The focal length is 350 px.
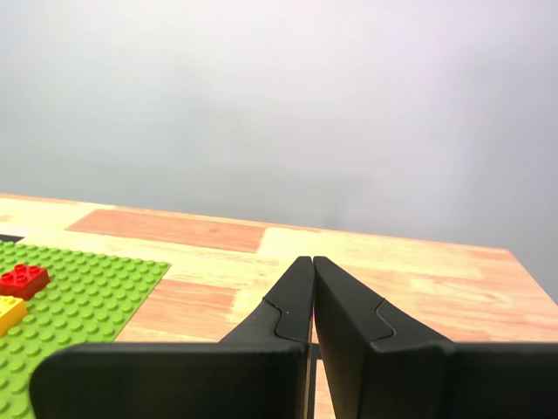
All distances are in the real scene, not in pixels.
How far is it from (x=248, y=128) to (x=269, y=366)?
3.317 ft

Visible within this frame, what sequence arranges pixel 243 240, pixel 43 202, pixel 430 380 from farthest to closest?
1. pixel 43 202
2. pixel 243 240
3. pixel 430 380

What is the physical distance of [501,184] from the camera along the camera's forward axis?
977 mm

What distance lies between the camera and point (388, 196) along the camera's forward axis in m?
1.04

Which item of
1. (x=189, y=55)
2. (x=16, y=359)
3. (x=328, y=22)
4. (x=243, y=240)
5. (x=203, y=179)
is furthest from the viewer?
(x=203, y=179)

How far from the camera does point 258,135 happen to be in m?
1.01

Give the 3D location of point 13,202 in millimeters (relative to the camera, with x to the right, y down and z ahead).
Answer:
(-451, -11, 566)

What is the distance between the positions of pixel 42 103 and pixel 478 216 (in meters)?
1.37

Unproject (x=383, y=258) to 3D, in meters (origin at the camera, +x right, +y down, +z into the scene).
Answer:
(0.133, 0.067, 0.466)

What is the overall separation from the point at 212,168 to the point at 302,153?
28.7 cm

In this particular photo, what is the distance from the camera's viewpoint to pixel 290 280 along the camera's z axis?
0.09m

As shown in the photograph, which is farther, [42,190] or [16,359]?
[42,190]

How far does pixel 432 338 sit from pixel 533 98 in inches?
41.89

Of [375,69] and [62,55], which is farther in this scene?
[62,55]

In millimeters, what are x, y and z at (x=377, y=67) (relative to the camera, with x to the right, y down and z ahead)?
(242, -371, 898)

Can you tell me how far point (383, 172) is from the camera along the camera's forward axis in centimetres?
101.5

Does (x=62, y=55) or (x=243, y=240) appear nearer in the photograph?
(x=243, y=240)

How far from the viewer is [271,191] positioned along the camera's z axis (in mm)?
1084

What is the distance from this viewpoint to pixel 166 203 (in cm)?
114.2

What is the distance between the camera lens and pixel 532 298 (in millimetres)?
403

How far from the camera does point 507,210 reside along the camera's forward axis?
1.01 meters

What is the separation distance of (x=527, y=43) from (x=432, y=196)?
1.447ft

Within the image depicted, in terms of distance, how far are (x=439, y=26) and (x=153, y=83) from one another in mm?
776
